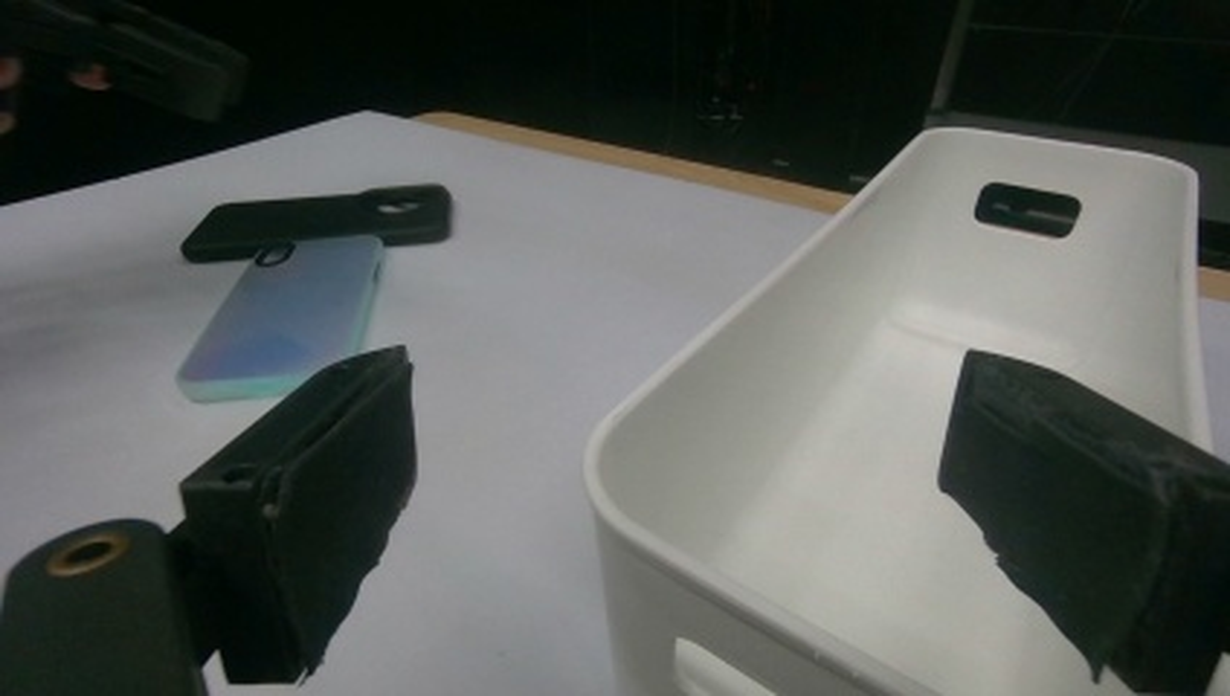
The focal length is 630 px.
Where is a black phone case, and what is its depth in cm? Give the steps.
Pixel: (404, 213)
Edge pixels: (188, 235), (451, 211)
Span in the image = √((451 − 188)² + (235 − 211)²) = 264 px
Actual span ≈ 16.9 cm
Depth = focal length × actual span / span in the image = 630 × 16.9 / 264 = 40.3 cm
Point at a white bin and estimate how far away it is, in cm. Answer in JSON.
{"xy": [805, 578], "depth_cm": 20.5}
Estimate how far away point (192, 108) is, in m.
0.264
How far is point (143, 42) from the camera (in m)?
0.247
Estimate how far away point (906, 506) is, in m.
0.228
